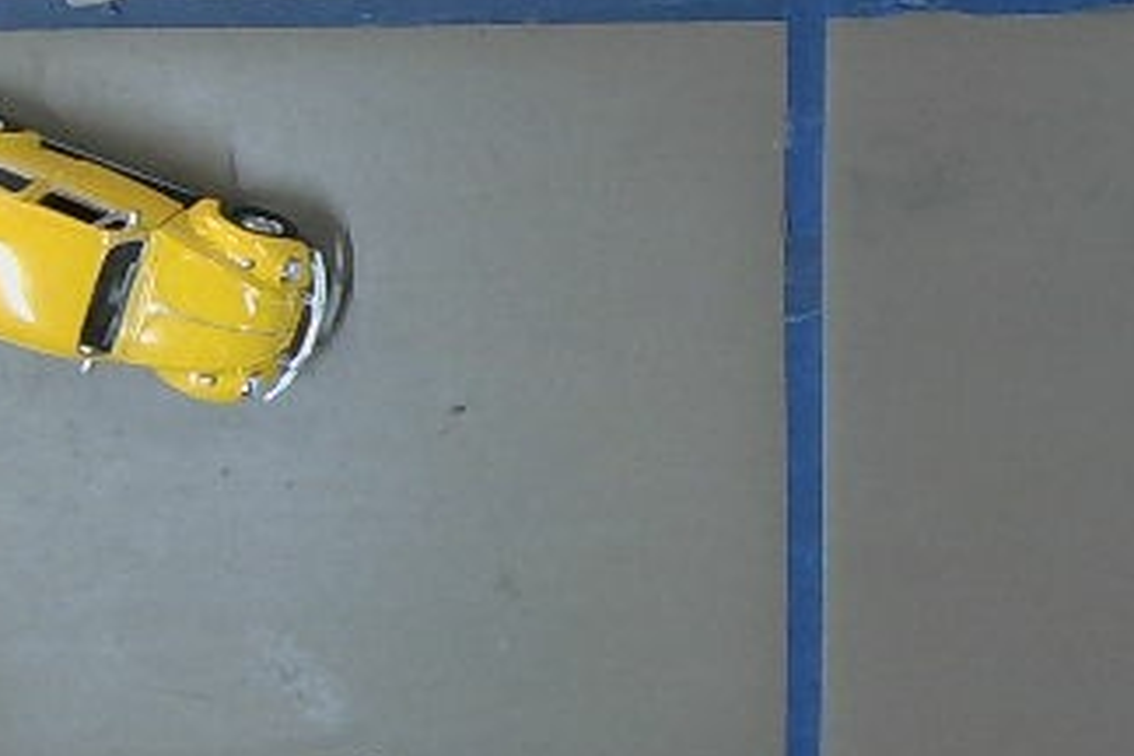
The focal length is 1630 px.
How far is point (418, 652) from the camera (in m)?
0.459
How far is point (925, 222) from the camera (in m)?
0.429
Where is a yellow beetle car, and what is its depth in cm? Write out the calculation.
Pixel: (50, 246)
Opposite edges: (42, 351), (109, 166)
Span in the image = √((109 − 42)² + (351 − 166)²) = 197 px
Actual span ≈ 4.9 cm
Distance = focal length × actual span / span in the image = 1630 × 4.9 / 197 = 40.5 cm
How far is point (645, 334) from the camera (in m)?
0.437
